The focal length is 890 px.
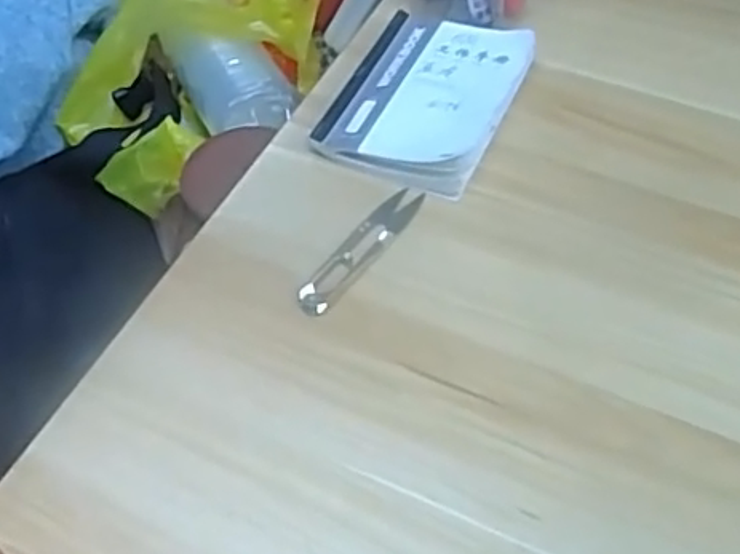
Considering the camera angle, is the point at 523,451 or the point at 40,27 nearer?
the point at 523,451

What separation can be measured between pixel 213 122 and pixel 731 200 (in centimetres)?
35.8

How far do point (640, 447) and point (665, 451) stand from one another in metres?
0.012

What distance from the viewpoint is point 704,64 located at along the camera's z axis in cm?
58.7

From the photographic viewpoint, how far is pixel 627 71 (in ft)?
1.924

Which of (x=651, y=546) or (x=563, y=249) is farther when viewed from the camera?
(x=563, y=249)

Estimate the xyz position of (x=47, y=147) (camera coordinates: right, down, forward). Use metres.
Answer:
(-0.264, -0.106, 0.726)

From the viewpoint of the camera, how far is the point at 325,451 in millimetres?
428

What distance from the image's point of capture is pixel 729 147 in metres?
0.541

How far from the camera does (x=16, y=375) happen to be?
0.664 meters

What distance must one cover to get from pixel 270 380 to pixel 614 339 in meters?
0.176

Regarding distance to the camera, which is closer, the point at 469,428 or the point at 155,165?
the point at 469,428

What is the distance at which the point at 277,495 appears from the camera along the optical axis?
0.416 meters

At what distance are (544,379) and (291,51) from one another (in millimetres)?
371

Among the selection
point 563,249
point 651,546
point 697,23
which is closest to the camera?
point 651,546

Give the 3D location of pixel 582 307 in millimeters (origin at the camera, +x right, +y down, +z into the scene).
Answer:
(112, 16, 472)

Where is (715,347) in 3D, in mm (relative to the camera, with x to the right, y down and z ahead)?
(175, 36, 456)

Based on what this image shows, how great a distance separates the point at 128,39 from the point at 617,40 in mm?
370

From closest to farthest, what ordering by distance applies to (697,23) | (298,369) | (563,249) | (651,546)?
(651,546)
(298,369)
(563,249)
(697,23)

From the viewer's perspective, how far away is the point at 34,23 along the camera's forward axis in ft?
2.199

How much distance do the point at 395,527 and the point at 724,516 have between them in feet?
0.484

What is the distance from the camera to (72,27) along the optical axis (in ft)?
2.254

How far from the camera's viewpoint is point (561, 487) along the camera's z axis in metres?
0.416
